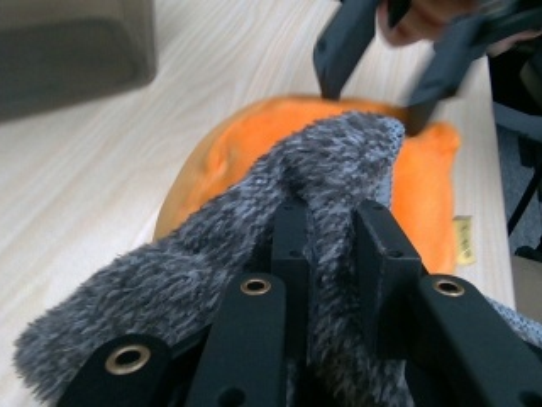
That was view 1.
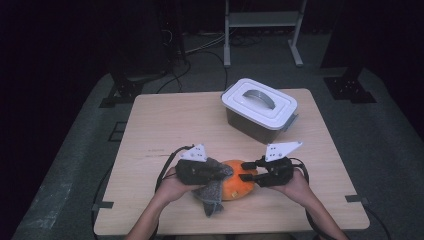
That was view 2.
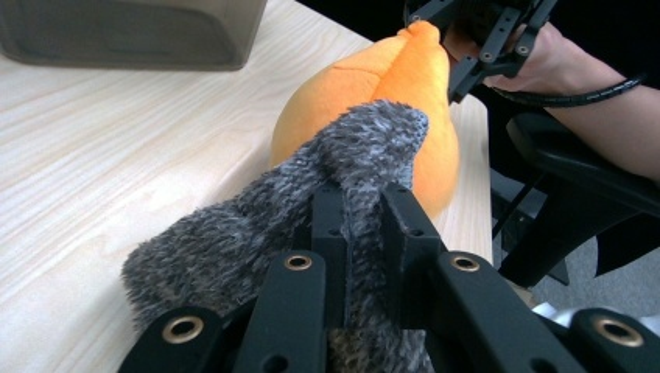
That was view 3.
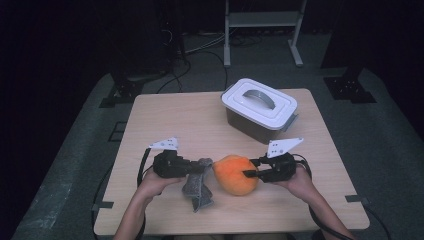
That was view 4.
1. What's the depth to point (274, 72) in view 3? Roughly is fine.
368 millimeters.
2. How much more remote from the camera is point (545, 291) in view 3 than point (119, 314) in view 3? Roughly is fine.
1085 millimeters.
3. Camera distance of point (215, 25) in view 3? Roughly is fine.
292 millimeters.
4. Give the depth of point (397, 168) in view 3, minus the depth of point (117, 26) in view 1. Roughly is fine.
-136 millimeters.
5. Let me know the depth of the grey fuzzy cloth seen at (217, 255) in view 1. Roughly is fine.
94 millimeters.
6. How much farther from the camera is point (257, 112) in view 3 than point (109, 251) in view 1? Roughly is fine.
97 millimeters.
